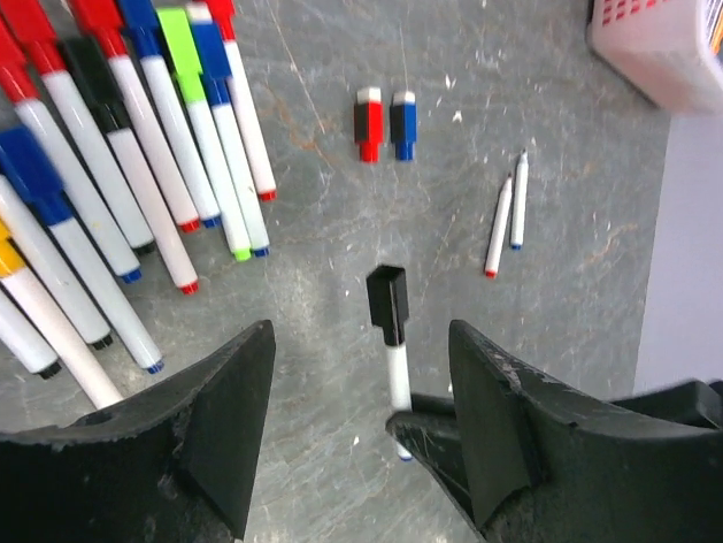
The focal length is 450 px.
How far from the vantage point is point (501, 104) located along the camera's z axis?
14.01 inches

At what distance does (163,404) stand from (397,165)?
0.231 m

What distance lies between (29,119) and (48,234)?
0.041 meters

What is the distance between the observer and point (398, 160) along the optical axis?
0.284 meters

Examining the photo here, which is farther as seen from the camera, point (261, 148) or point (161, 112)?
point (261, 148)

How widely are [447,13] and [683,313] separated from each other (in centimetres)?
59.9

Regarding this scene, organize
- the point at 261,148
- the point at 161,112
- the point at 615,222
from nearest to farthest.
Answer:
the point at 161,112 → the point at 261,148 → the point at 615,222

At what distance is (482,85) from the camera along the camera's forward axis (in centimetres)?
33.6

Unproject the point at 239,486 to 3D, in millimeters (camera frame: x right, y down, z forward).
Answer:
(-29, 51, 107)

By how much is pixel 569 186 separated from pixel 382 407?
30.5 cm

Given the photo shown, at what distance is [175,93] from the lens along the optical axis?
18.5 centimetres

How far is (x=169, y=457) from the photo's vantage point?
0.069 m

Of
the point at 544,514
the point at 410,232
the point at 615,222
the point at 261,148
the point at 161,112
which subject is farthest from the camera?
the point at 615,222

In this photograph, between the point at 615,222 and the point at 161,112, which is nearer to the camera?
the point at 161,112

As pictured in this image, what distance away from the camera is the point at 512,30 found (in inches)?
13.97

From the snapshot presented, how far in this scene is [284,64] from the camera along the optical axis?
225mm

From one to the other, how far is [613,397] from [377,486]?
1.470 feet

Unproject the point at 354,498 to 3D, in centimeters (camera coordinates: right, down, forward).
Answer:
(-0.4, 14.7, 28.9)

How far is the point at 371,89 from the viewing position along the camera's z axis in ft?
0.821

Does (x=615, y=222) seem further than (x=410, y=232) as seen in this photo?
Yes

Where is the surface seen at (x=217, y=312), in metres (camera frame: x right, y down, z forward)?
(-0.069, 0.019, 0.215)

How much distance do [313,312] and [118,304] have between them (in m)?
0.102

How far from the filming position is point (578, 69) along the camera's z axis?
437 mm
